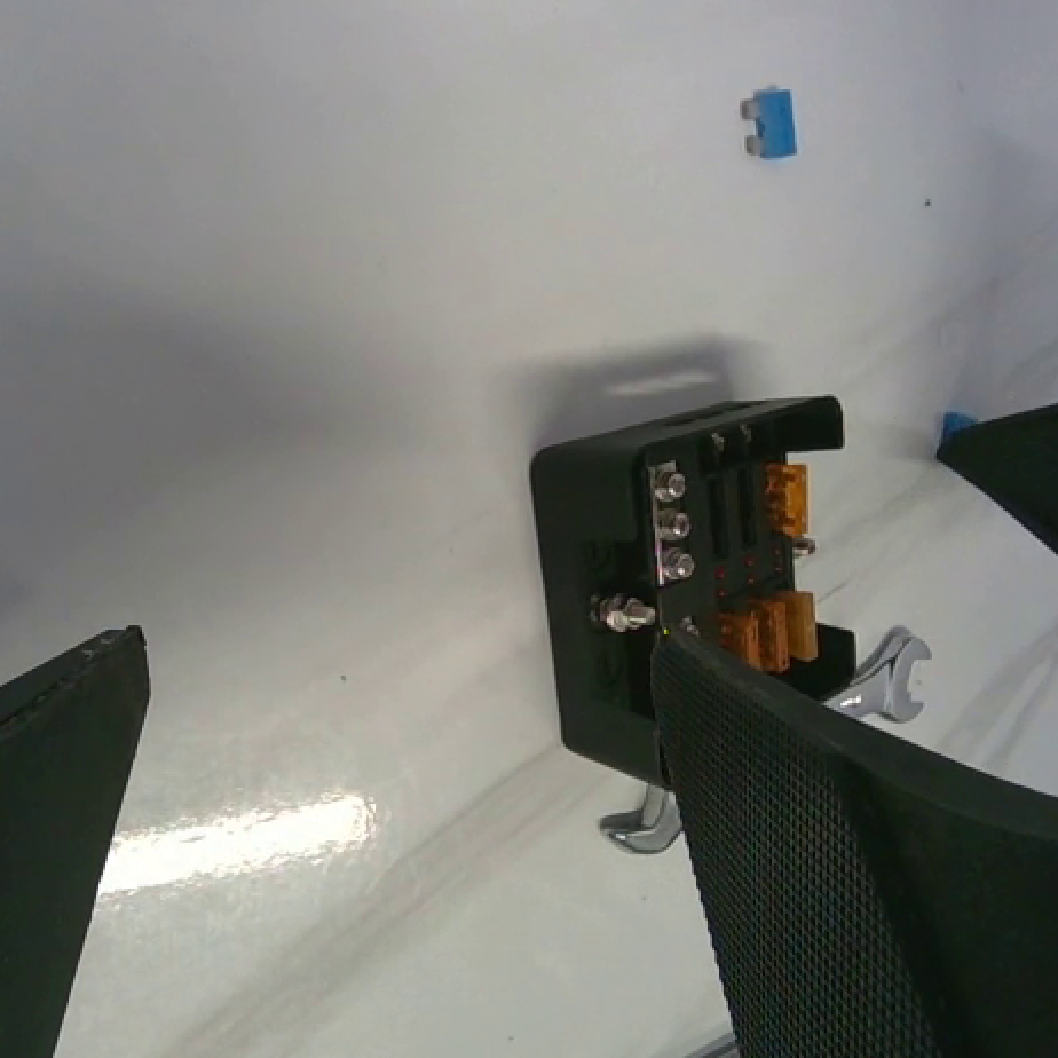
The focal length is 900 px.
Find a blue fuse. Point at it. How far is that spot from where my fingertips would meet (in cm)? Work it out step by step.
Where the fingertips would meet: pixel (361, 640), depth ~ 15.0 cm
Blue fuse: pixel (772, 111), depth ~ 26.4 cm
Ahead = object depth - fingertip depth = 26.4 - 15.0 = 11.4 cm
Right of the fingertips ~ 11.7 cm
Down from the fingertips ~ -14.3 cm
Total distance = sqrt(ahead**2 + right**2 + down**2) = sqrt(11.4**2 + 11.7**2 + (-14.3)**2) = 21.7 cm
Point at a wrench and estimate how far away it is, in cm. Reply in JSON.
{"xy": [880, 690], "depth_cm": 32.2}
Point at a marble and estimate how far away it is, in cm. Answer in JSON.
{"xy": [264, 264], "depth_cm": 18.2}
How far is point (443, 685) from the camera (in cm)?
21.6
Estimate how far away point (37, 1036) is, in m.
0.11
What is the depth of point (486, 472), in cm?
21.8
